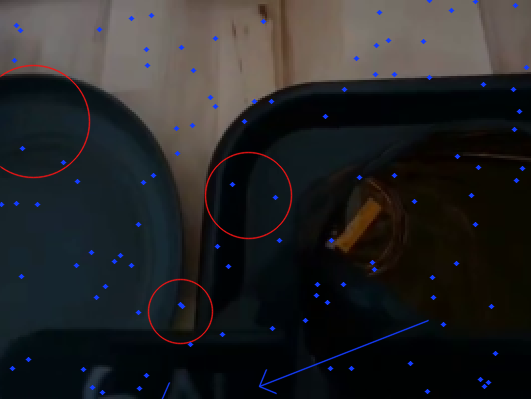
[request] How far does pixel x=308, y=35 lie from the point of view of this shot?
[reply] The camera is 10.3 inches from pixel x=308, y=35.
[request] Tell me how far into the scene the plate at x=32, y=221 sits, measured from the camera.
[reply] The plate at x=32, y=221 sits about 9.7 inches away.
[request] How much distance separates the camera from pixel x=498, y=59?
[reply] Its depth is about 9.2 inches.
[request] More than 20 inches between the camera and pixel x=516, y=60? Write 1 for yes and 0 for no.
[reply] 0
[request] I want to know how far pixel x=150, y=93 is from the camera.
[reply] It's about 10.6 inches away.
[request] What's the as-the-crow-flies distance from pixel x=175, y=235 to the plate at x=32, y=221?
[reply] Best guess: 4.3 inches.
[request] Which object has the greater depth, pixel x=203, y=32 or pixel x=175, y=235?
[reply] My answer is pixel x=203, y=32.
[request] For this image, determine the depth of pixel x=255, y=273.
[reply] Estimated at 8.5 inches.
